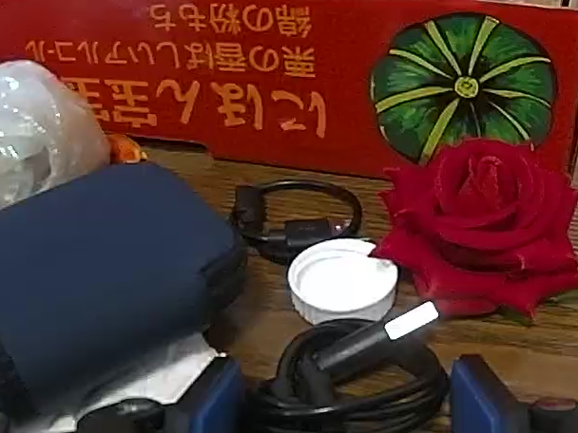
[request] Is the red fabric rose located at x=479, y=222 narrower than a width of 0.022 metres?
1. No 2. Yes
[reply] 1.
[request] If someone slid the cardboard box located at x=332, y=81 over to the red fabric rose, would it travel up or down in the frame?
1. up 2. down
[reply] 2.
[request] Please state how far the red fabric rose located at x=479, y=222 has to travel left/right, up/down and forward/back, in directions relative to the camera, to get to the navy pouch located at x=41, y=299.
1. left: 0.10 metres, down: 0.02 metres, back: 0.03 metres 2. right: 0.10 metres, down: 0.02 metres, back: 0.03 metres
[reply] 1.
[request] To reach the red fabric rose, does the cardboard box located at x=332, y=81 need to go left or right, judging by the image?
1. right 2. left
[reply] 1.
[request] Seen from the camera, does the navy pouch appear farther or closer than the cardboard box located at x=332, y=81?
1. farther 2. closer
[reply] 2.
